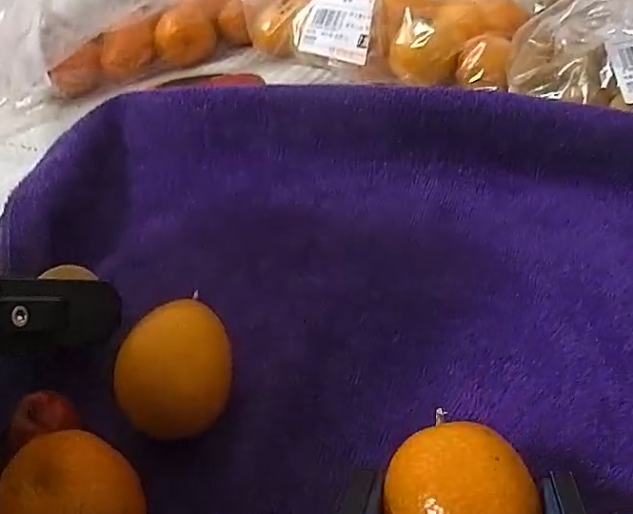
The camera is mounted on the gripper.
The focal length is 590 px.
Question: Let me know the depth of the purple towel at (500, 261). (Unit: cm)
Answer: 18.3 centimetres

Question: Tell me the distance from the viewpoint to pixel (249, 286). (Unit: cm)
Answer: 19.6 centimetres

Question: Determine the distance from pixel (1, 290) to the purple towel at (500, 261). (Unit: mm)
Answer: 149 millimetres

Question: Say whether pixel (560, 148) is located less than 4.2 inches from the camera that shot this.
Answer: no

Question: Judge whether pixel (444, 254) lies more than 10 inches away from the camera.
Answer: no

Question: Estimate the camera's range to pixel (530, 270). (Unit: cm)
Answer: 17.8 centimetres

